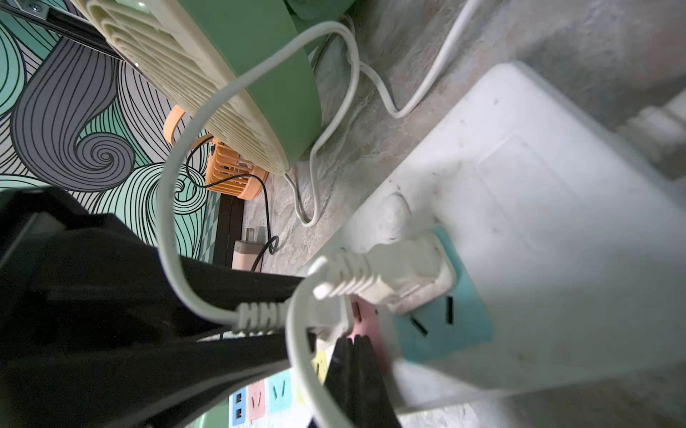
Q: Along the viewing direction, how far away is the spot at pixel 265,257?
A: about 309 mm
Q: Along the viewing direction, how far away is the spot at pixel 243,65?
A: about 120 mm
Q: Along the viewing direction, how far away is the spot at pixel 399,376?
A: about 97 mm
Q: Along the viewing direction, how far away is the spot at pixel 374,172?
A: about 165 mm
